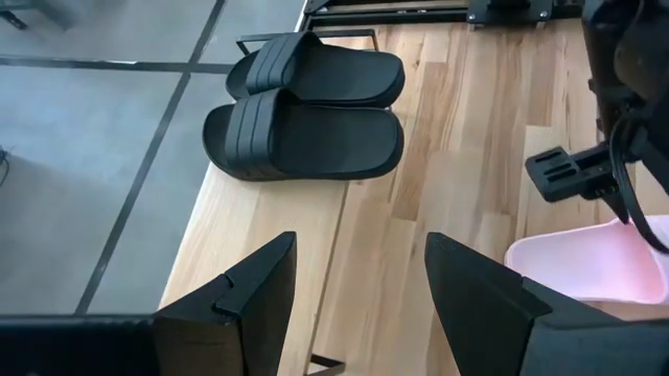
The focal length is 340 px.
### If you spun the picture half a turn, which of the pink slide @ <596, 262> or the black slide @ <275, 139> would sit higher in the frame?
the pink slide

### Turn this photo 90° to the right: does the pink slide @ <596, 262> end up above or below the black slide @ <275, 139>?
below

### Viewing this image upside down (turned, not mirrored), which side of the black slide @ <275, 139> is the pink slide @ <596, 262> on, left or right?
left

